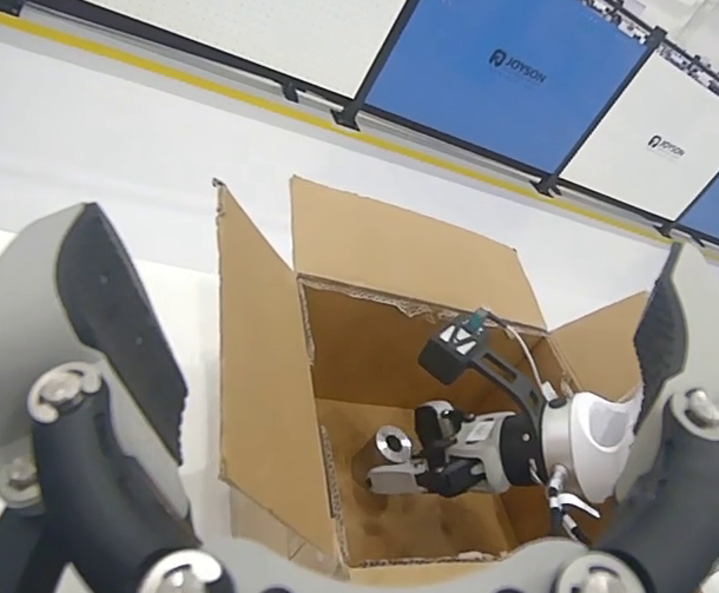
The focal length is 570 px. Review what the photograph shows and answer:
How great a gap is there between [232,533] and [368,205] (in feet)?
1.055

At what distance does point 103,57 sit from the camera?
81.26 inches

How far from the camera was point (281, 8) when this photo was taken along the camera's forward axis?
225.4cm

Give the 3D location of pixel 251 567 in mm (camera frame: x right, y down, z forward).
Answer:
(-12, 31, 70)

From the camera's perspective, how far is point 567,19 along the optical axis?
2645 mm

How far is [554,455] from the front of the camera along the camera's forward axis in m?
0.430

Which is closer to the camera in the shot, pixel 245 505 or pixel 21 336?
pixel 21 336

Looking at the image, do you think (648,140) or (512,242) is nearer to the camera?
(512,242)

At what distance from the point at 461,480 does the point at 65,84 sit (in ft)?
6.379

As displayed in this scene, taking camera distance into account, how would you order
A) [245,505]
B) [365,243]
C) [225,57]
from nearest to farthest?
1. [245,505]
2. [365,243]
3. [225,57]

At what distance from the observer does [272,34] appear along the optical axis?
2327 mm

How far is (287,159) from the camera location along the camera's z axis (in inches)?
87.19

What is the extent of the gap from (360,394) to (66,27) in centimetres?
217.7

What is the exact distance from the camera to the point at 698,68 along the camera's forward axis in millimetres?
3104

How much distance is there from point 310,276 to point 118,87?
1858mm

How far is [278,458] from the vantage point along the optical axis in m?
0.301

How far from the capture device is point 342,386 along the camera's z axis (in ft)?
1.971

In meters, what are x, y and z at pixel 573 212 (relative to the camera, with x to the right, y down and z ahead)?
(1.353, -0.523, 3.456)

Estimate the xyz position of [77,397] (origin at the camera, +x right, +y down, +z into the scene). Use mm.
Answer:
(-40, 14, 84)

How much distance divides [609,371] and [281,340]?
365 mm

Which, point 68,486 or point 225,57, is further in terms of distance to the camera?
point 225,57

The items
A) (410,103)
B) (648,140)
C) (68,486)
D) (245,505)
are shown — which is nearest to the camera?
(68,486)

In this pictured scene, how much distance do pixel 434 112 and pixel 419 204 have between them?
2.151ft
